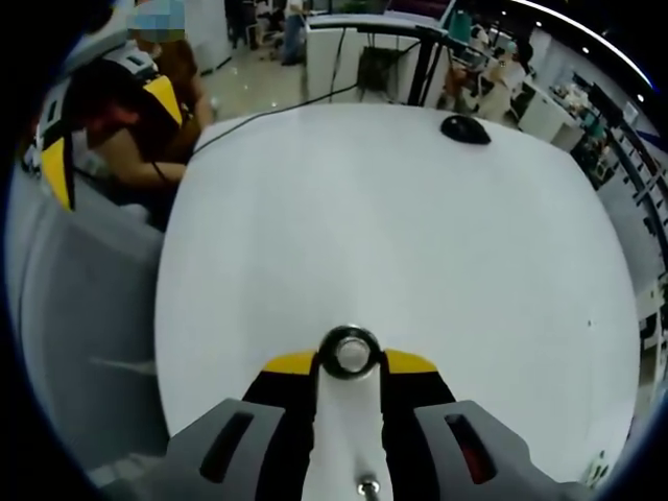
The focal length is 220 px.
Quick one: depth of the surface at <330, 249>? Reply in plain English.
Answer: Maybe 0.209m.
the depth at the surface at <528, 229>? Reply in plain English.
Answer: Somewhere near 0.238m.
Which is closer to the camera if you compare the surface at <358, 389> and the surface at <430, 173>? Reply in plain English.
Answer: The surface at <358, 389> is closest.
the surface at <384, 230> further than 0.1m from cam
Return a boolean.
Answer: True
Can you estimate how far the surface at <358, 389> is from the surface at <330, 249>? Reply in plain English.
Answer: Best guess: 0.128m.
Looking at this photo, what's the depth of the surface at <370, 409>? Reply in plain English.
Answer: Its depth is about 0.147m.
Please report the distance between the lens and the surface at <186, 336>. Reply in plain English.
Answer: The depth is 0.163m.
